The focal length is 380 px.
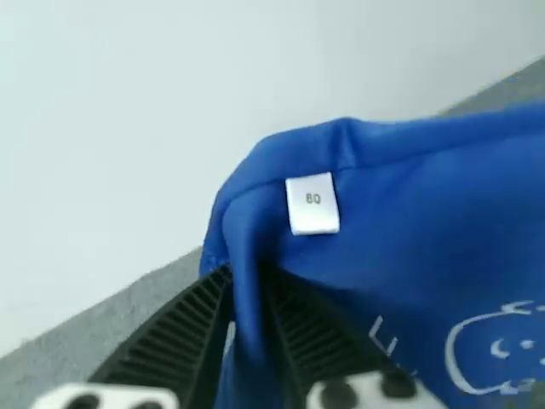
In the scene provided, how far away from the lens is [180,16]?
1.272 ft

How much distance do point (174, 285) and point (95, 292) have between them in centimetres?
11.8

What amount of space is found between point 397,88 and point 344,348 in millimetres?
492

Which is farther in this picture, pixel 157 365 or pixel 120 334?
pixel 120 334

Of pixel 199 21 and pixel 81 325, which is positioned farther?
pixel 81 325

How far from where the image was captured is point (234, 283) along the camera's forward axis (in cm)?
12.3

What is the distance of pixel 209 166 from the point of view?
1.592 ft

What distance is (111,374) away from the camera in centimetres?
7.9

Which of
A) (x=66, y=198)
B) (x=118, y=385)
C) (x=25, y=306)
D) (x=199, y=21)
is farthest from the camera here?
(x=25, y=306)

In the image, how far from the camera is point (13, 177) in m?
0.410

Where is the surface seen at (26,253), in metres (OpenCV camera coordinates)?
(-0.292, 0.057, 0.462)

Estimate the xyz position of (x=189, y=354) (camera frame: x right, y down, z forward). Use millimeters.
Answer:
(-19, 34, 89)

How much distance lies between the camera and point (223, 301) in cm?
11.4

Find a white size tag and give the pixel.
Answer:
(312,205)

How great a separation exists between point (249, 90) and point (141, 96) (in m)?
0.121

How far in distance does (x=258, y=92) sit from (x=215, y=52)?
68mm

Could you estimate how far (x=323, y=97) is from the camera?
488 millimetres

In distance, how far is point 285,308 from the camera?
10.8 centimetres
